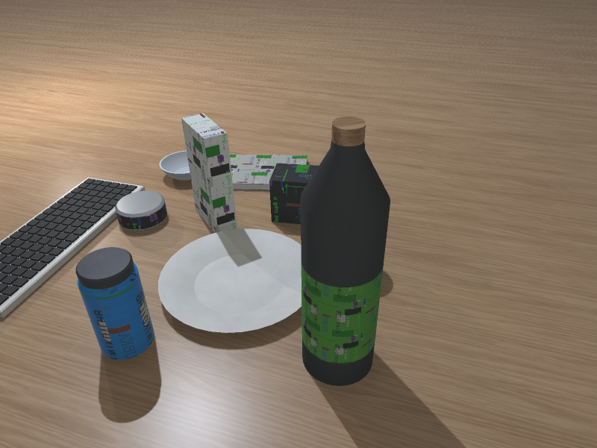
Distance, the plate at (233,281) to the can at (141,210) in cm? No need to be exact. It's about 23cm.
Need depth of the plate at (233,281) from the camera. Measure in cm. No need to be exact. It's 72cm away.
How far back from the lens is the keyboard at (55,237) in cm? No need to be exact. Close to 80cm.
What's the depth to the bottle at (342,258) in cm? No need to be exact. I'd say 46cm.
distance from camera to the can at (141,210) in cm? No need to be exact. Maybe 83cm.
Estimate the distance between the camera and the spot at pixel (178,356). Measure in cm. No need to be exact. The depth is 61cm.
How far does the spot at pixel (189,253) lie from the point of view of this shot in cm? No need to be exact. Its depth is about 76cm.
